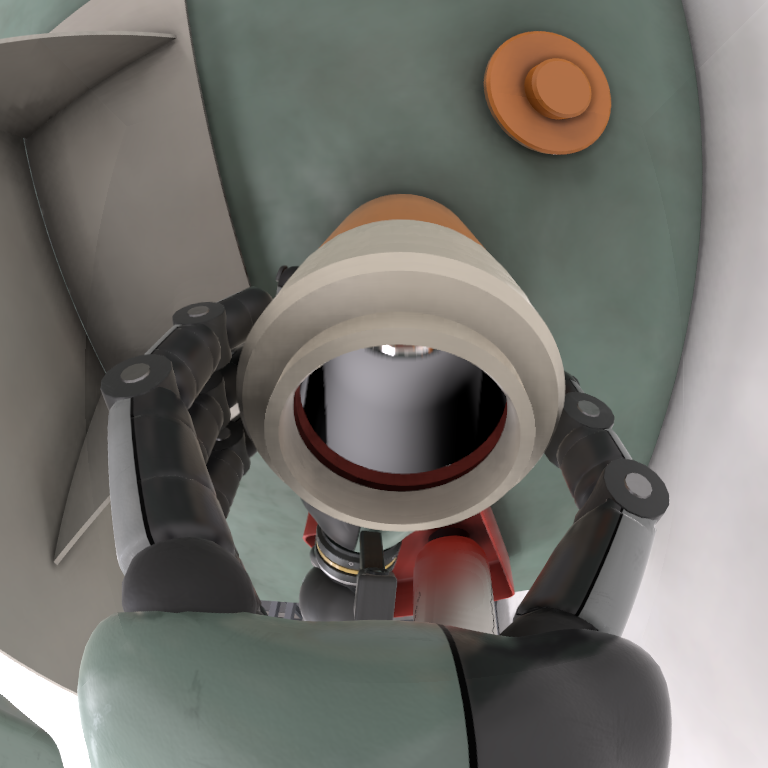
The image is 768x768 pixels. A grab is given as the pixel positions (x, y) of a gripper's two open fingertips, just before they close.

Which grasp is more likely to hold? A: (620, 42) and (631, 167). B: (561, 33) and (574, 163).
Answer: B

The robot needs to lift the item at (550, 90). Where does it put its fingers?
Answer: [[509, 33], [574, 157]]

